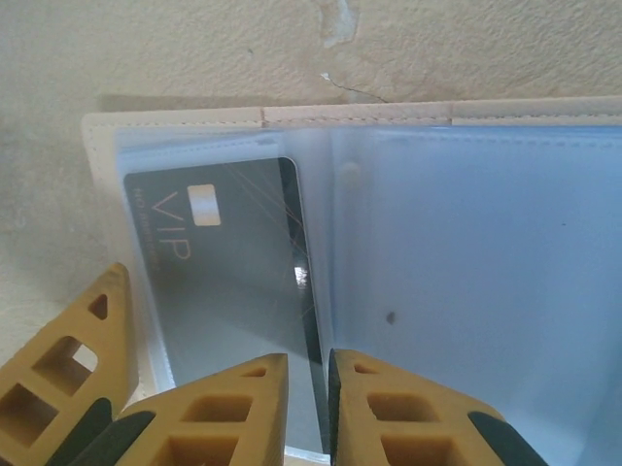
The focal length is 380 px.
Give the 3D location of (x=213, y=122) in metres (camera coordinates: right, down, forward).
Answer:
(-0.026, -0.029, 0.102)

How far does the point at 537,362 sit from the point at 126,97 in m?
0.128

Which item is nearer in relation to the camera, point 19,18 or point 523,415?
point 523,415

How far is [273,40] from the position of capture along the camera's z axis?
9.0cm

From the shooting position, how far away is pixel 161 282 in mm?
116

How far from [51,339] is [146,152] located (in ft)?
0.175

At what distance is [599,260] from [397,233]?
0.128ft

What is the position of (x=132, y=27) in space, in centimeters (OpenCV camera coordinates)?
(-4.9, -5.6, 10.5)

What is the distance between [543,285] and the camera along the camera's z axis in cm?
7.8

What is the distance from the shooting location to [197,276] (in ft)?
0.362

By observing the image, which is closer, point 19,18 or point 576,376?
point 576,376

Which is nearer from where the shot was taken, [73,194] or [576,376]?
[576,376]

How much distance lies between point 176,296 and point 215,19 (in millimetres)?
77

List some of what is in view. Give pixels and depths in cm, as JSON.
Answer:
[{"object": "dark credit card", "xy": [224, 282], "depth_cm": 10.8}]

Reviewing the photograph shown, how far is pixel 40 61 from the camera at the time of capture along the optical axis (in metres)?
0.122

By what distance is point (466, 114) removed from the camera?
3.08 inches

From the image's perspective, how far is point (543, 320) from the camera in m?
0.080

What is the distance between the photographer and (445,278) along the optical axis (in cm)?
8.6
